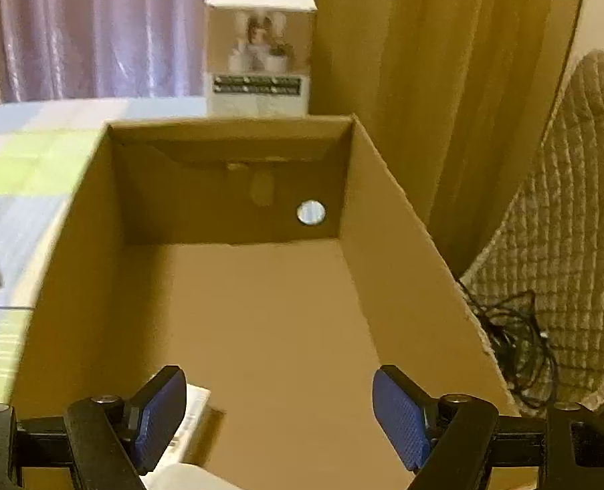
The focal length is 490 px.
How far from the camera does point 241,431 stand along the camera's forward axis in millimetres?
315

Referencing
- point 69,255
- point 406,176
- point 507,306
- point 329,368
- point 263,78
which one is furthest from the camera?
point 406,176

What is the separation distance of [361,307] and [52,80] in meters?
1.477

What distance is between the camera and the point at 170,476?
228mm

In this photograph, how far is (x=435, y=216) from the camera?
95.1 centimetres

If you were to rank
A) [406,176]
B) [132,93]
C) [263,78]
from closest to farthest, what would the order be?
[263,78] < [406,176] < [132,93]

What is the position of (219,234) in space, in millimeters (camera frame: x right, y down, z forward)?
(-76, -10, 458)

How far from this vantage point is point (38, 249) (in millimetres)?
439

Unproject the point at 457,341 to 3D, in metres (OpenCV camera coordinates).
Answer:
(0.079, 0.048, 0.243)

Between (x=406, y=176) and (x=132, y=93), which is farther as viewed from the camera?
(x=132, y=93)

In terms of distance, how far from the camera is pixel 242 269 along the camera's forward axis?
1.448ft

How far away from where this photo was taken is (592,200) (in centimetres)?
64.4

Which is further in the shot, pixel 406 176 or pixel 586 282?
pixel 406 176

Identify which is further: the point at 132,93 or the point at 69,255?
the point at 132,93

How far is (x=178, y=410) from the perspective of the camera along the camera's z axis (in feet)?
0.400

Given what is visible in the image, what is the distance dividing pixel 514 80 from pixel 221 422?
75.5 centimetres

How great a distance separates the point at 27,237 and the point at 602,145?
747mm

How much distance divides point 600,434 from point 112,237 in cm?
38.7

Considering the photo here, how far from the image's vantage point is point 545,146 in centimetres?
75.1

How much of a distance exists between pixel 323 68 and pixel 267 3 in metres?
0.215

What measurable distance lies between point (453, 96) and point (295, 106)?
12.94 inches

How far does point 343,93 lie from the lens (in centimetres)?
77.2

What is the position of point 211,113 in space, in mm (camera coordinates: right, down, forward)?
(-113, -165, 611)
